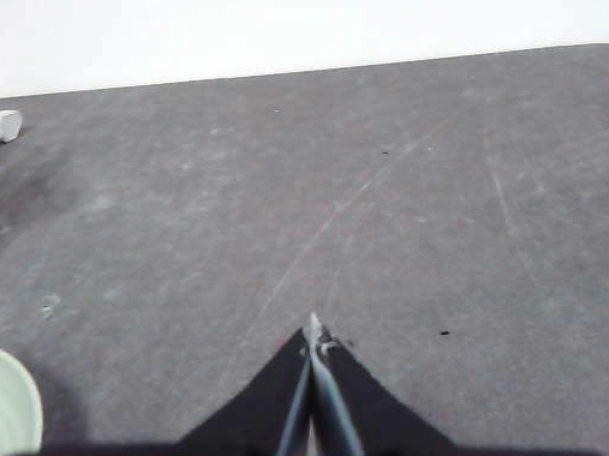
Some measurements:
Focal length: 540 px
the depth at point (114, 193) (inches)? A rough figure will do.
It's about 19in away.
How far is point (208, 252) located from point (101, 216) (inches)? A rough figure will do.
Estimated: 5in.
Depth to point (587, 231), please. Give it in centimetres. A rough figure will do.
Its depth is about 36cm.
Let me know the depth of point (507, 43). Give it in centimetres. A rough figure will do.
About 72cm from the camera.
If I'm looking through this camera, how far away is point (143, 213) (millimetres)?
It's about 447mm away.
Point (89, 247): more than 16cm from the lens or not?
yes
